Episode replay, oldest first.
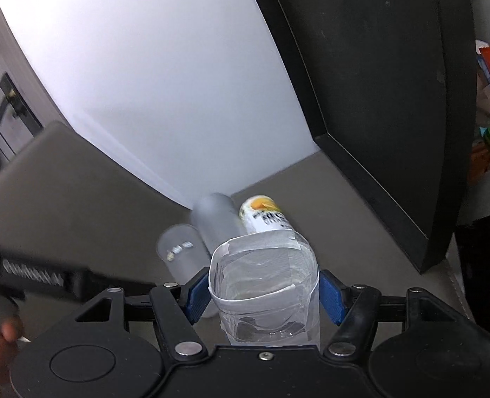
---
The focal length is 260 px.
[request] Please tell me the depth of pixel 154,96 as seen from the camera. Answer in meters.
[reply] 0.458 meters
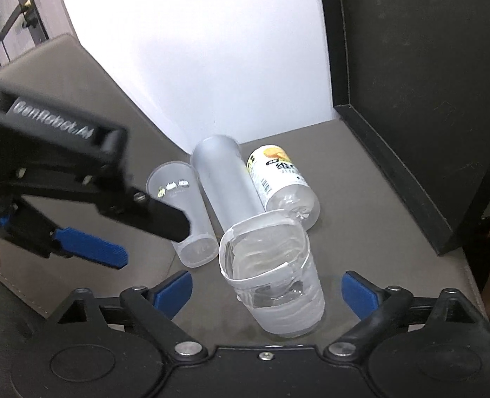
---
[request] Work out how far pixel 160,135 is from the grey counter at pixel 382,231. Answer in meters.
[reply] 0.431 meters
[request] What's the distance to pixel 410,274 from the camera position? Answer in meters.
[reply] 0.212 meters
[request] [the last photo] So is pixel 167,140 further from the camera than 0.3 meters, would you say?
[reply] yes
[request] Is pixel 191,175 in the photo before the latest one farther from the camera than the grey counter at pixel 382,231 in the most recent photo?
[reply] yes
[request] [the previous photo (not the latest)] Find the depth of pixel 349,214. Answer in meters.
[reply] 0.344 meters
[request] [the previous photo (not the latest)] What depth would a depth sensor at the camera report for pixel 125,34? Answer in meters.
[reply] 0.376 meters
